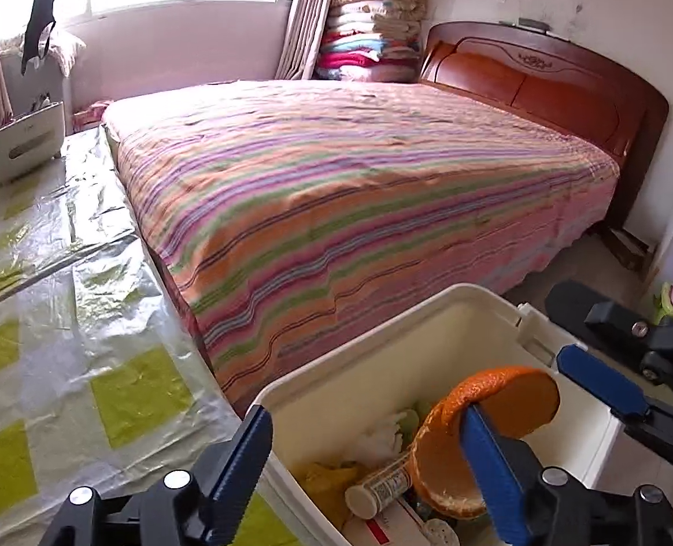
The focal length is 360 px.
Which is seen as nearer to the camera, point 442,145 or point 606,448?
point 606,448

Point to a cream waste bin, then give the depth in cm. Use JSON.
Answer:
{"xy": [482, 297], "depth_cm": 26.3}

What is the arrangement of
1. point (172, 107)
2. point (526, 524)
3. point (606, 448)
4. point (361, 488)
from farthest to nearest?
point (172, 107) > point (361, 488) > point (606, 448) > point (526, 524)

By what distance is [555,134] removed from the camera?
4.615 ft

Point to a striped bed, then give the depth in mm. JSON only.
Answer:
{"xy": [366, 190], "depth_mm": 423}

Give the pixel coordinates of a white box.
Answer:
(22, 141)

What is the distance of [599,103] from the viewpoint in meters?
1.336

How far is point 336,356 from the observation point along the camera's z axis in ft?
0.642

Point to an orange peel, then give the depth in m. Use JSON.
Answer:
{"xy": [505, 396], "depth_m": 0.108}

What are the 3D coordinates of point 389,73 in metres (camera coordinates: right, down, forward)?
(0.340, -1.436, 2.223)

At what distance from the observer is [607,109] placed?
1307 millimetres

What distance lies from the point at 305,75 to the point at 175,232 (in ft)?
8.461

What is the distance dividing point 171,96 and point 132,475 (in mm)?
1268

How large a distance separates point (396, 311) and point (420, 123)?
22.71 inches

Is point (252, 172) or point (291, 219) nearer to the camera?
point (291, 219)

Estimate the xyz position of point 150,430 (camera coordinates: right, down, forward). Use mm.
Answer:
(-98, 77, 152)

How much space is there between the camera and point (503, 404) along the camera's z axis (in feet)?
0.357

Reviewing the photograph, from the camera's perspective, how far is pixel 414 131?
73.6cm

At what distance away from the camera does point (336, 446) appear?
0.241 metres

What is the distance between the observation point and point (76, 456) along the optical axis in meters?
0.130

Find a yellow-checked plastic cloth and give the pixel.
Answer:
[19,364]

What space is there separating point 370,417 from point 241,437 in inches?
7.58
